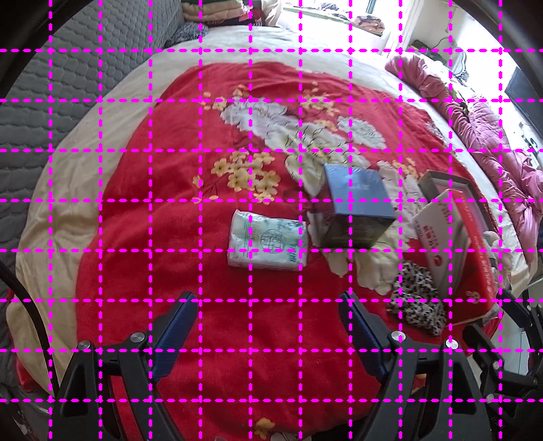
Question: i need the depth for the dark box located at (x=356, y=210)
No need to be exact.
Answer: 0.20 m

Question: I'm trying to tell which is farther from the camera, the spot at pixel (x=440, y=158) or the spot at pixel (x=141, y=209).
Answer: the spot at pixel (x=440, y=158)

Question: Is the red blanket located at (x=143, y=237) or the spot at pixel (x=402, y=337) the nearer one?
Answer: the spot at pixel (x=402, y=337)

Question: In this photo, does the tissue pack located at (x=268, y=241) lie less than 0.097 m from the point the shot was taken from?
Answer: no

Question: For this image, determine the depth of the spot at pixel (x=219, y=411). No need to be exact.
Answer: 0.14 m

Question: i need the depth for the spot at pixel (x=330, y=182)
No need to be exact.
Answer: 0.21 m

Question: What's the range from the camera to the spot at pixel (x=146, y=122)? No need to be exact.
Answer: 0.28 m

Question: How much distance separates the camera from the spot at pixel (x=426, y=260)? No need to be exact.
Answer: 0.24 m

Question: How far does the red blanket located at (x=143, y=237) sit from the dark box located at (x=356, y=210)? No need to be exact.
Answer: 0.23 m

